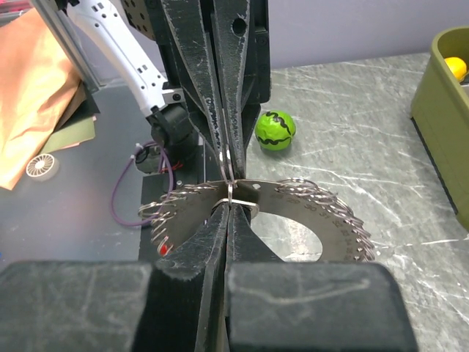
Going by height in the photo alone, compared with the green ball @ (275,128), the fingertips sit lower.
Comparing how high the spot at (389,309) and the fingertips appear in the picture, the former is lower.
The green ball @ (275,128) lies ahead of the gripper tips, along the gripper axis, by 34 cm.
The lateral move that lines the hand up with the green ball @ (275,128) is 7 cm right.
